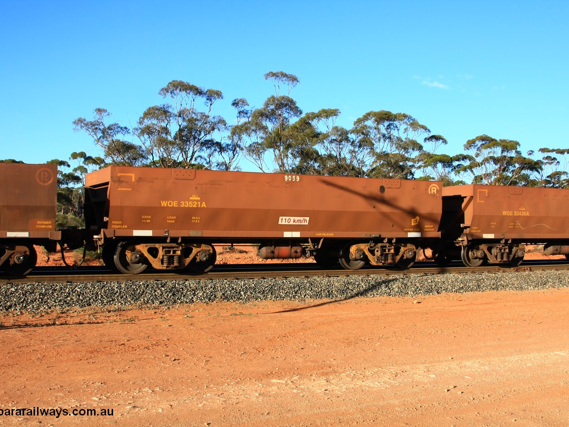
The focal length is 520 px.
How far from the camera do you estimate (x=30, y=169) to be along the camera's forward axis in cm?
1256

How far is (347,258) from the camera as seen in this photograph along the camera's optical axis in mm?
16408

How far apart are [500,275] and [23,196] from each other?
529 inches

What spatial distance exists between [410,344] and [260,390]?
9.65 feet

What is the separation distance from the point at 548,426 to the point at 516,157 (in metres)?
50.6

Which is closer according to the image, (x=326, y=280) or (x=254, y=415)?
(x=254, y=415)

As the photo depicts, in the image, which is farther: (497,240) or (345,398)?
(497,240)

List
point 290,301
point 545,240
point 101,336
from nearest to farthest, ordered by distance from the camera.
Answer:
point 101,336 < point 290,301 < point 545,240

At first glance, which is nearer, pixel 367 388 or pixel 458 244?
pixel 367 388

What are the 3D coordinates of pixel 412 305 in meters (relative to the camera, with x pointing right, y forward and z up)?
(2.87, 11.54, -2.05)

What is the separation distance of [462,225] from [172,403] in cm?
1477

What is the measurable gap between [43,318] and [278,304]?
4.69 meters

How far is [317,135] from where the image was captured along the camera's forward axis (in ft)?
143

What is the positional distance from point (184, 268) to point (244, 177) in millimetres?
3061

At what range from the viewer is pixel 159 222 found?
13814 mm

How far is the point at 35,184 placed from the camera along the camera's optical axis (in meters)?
12.6

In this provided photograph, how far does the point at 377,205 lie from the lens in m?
15.9

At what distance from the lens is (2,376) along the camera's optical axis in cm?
564

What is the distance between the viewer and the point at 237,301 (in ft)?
37.8

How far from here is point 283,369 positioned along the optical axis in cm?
613

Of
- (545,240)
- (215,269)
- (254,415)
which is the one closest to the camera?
(254,415)

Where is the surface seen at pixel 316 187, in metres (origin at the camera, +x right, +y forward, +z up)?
(0.94, 15.20, 0.77)

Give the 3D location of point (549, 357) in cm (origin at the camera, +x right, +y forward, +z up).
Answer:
(347, 673, -189)
